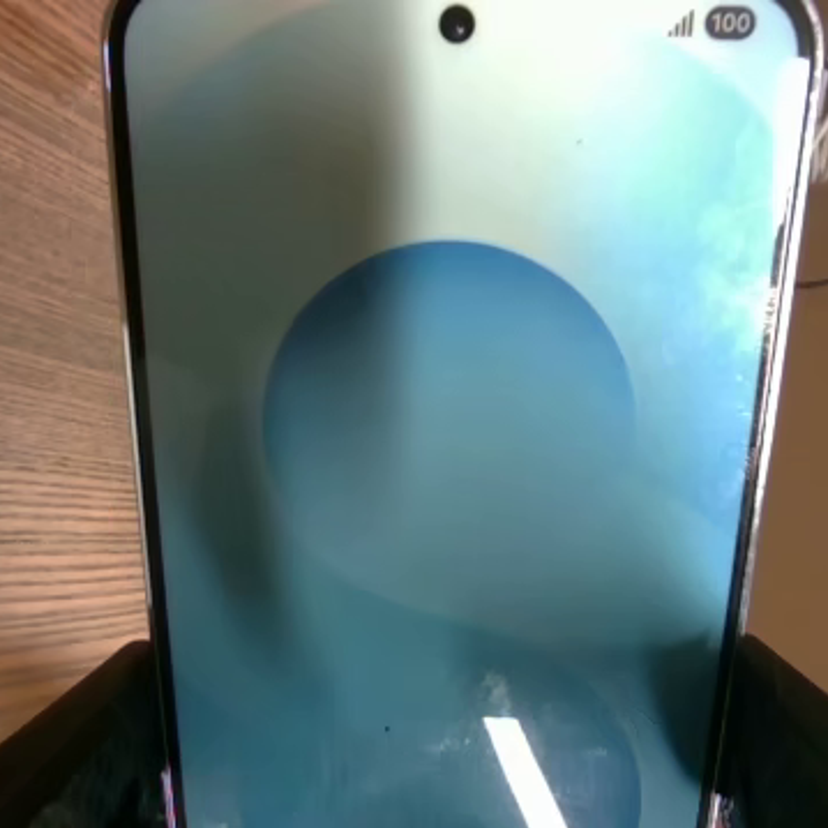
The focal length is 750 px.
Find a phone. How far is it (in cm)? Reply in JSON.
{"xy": [457, 194], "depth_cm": 7.6}
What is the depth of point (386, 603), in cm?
8.4
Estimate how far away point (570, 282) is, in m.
0.08
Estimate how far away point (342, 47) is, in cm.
7.2
